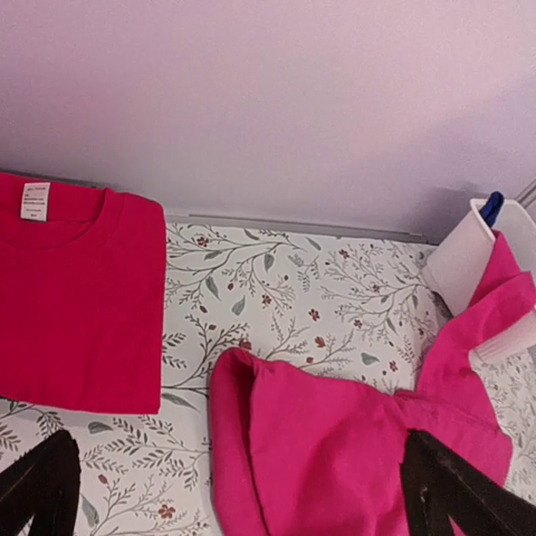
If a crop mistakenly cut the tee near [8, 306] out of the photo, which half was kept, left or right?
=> right
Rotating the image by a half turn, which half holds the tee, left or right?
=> right
